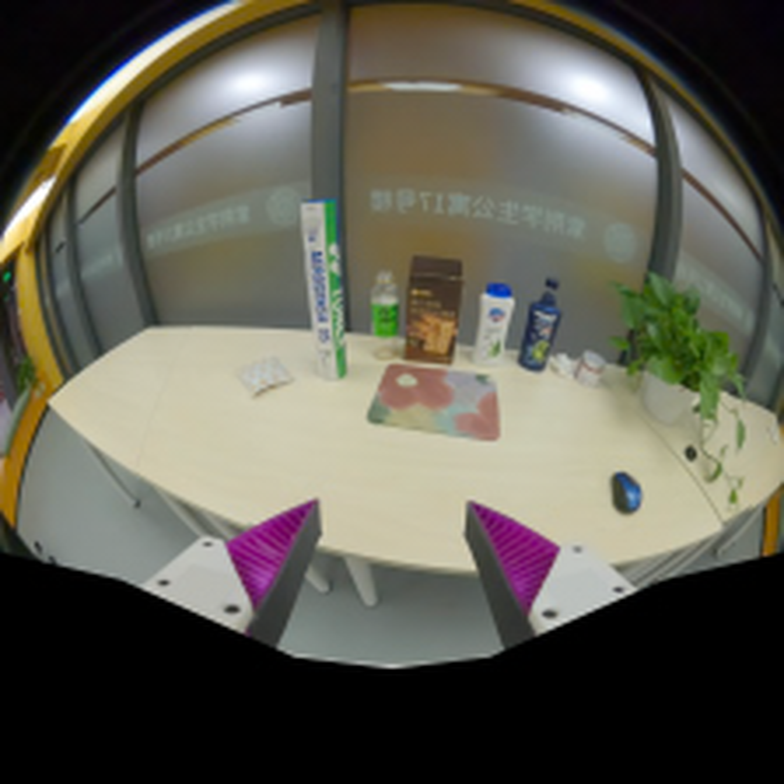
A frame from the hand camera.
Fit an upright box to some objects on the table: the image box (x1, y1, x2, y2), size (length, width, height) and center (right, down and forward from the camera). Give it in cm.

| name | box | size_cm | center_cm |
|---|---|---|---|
| blue computer mouse | [612, 472, 644, 514] | [8.1, 5.0, 3.8] | [40.8, 18.2, 40.0] |

